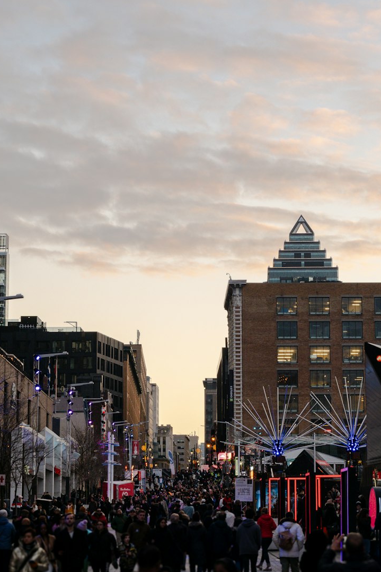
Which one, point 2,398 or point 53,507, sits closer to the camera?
point 53,507

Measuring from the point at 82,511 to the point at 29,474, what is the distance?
42.8 metres

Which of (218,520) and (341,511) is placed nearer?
(218,520)

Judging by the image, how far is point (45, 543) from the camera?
21052 mm

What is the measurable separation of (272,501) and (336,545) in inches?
1932

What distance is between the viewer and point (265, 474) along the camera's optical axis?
226 ft

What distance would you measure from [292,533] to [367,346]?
2034cm

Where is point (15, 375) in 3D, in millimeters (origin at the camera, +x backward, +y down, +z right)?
(-75518, 6284, -12307)

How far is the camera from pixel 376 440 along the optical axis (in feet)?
151

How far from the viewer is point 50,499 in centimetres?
6375

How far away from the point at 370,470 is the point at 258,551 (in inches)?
1226

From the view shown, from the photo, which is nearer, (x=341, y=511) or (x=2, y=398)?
(x=341, y=511)

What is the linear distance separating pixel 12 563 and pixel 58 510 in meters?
14.1

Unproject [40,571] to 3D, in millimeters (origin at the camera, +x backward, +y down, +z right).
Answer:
(-17172, 4549, -2390)

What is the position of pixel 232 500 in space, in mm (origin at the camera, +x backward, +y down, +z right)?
(-59173, 11802, 2344)

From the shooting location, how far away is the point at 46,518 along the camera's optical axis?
2947 cm

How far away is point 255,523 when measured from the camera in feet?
82.0

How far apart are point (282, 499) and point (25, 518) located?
27618 mm

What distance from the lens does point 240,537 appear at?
2464cm

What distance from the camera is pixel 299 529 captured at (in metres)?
24.7

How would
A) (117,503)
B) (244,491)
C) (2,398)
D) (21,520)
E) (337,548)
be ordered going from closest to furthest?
(337,548), (21,520), (117,503), (244,491), (2,398)

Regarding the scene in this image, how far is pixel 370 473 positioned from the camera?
184ft

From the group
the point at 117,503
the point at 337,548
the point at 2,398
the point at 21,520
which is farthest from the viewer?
the point at 2,398
